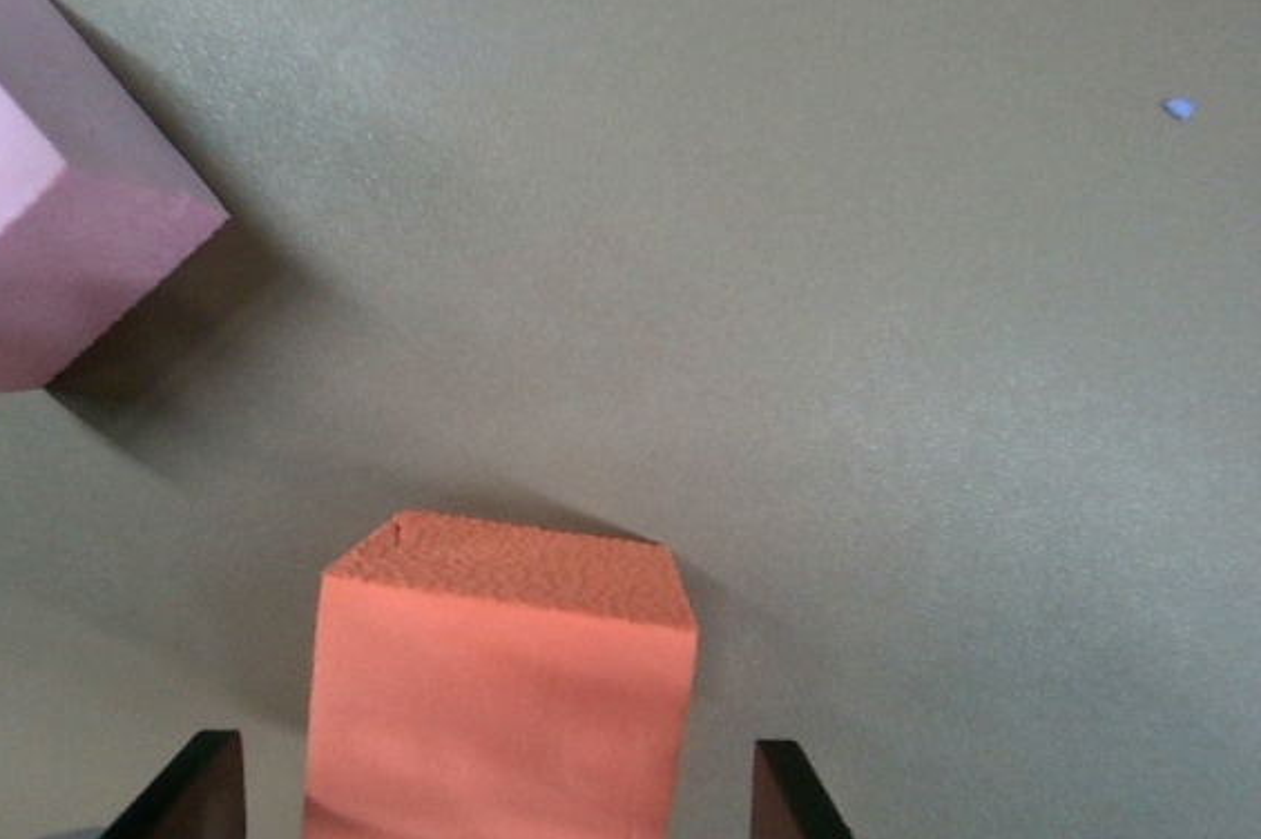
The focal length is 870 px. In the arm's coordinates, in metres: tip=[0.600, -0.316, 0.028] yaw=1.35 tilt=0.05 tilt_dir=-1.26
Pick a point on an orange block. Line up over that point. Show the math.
Orange block: at (489, 770)
Spot straight below the gripper: (499, 782)
Error right in the picture ≈ 0.002 m
Error up in the picture ≈ 0.016 m
Picture right, in the arm's axes = (cos(yaw), sin(yaw)) = (cos(1.35), sin(1.35)) = (0.219, 0.976)
Picture up, in the arm's axes = (-sin(yaw), cos(yaw)) = (-0.976, 0.219)
Move = error right * picture right + error up * picture up = 0.002 * (0.219, 0.976) + 0.016 * (-0.976, 0.219) = (-0.015, 0.005) m
Target = tip + move = (0.600, -0.316) + (-0.015, 0.005) = (0.585, -0.311) m
Length of the move = sqrt((-0.015)^2 + 0.005^2) = 0.016 m
Already lined up (within 0.02 m)? 0.016 < 0.02, so yes
